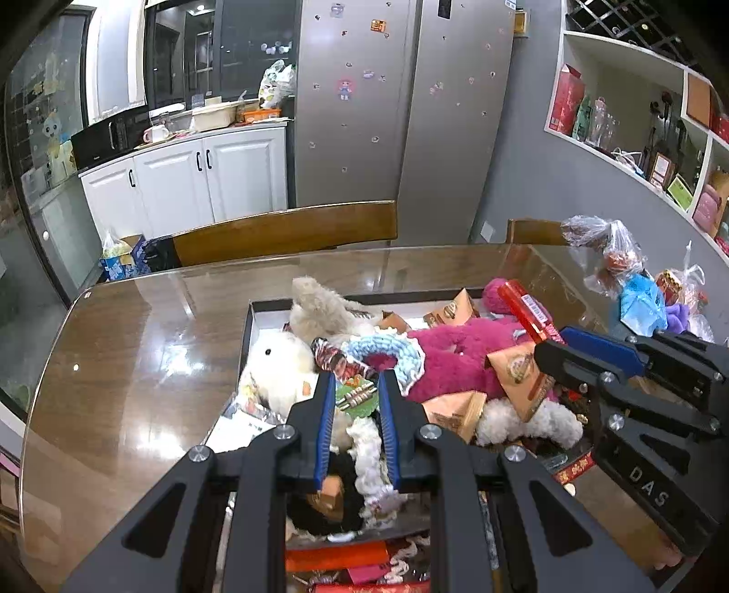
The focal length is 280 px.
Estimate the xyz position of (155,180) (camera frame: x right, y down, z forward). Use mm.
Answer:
(-1117, -688, 1140)

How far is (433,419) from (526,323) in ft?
0.268

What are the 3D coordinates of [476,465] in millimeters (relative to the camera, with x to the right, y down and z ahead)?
(36, 47, 68)

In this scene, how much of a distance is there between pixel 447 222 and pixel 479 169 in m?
0.324

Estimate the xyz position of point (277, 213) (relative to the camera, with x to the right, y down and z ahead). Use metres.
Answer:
(-0.138, -0.159, 0.453)

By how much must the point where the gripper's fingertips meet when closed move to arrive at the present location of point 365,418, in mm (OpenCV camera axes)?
(5, 33, 27)

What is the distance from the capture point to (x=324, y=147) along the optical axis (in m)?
0.962

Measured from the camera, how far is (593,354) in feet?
0.370

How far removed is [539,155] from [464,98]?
39.3 cm

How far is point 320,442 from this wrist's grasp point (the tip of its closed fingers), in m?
0.054

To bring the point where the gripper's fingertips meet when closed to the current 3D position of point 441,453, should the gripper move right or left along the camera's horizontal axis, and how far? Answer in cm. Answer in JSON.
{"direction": "right", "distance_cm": 2.4}

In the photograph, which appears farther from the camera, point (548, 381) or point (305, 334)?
point (305, 334)

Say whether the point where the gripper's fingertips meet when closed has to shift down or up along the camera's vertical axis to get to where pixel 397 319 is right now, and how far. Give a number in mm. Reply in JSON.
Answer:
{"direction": "up", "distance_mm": 23}

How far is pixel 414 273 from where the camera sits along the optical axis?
0.379 m

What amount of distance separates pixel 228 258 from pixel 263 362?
323mm

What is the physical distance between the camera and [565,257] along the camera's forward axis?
0.478 metres

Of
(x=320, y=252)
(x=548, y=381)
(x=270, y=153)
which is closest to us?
(x=548, y=381)

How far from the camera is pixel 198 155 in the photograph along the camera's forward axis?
45.09 inches

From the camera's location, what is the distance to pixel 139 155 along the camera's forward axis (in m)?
1.006

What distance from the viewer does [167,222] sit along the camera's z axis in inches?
52.71

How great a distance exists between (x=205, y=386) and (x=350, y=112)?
103.7cm

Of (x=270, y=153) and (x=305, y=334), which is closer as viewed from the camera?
(x=305, y=334)

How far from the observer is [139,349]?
0.248m

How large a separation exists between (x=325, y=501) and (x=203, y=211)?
5.398 ft

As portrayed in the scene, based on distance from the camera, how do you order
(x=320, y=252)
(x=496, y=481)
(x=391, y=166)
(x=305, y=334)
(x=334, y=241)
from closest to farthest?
(x=496, y=481)
(x=305, y=334)
(x=320, y=252)
(x=334, y=241)
(x=391, y=166)

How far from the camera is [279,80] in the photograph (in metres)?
1.056

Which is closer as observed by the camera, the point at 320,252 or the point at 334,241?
the point at 320,252
